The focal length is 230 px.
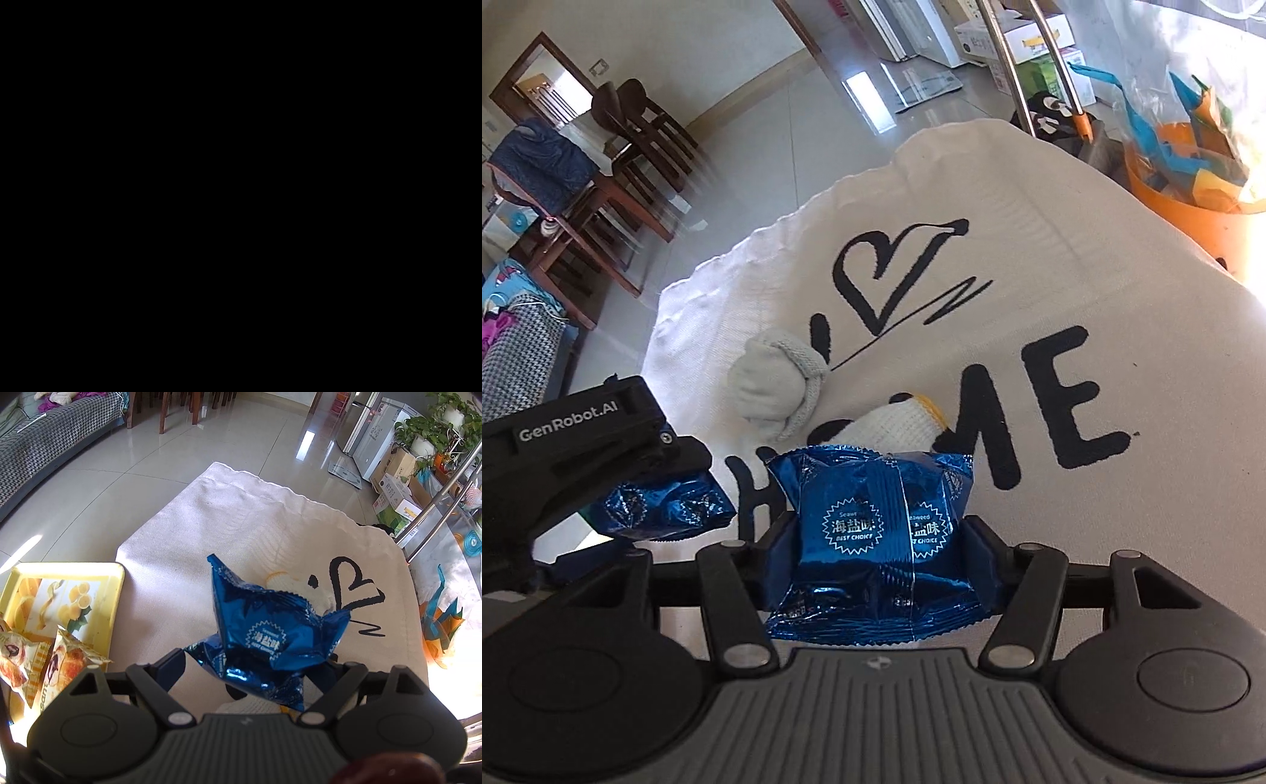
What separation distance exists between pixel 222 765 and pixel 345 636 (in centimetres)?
25.8

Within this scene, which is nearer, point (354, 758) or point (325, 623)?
point (354, 758)

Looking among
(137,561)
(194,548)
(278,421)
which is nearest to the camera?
(137,561)

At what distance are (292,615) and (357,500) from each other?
1.321 m

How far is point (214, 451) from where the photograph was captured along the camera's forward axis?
1.024 meters

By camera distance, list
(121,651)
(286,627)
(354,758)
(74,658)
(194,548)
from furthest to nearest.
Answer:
1. (194,548)
2. (121,651)
3. (74,658)
4. (286,627)
5. (354,758)

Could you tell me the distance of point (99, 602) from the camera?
0.772 ft

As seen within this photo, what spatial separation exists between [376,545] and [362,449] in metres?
1.652

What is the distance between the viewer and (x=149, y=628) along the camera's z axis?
241 mm

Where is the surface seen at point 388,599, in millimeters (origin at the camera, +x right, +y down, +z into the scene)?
(232, 0, 316)

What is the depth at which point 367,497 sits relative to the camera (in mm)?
1184

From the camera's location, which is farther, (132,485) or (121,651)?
(132,485)

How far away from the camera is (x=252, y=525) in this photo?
0.315 metres

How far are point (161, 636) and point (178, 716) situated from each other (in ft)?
0.638

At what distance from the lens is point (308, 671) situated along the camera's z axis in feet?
0.365

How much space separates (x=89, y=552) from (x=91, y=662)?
1.882ft

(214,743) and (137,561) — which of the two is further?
(137,561)

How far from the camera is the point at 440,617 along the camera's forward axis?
45.1 centimetres

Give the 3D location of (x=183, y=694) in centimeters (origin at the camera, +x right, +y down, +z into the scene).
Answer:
(-6.6, 9.9, 21.6)

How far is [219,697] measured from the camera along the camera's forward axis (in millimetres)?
223

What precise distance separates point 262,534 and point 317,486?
0.983m

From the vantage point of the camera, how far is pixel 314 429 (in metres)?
1.868

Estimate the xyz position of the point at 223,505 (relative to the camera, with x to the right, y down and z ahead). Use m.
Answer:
(-0.037, -0.153, 0.340)
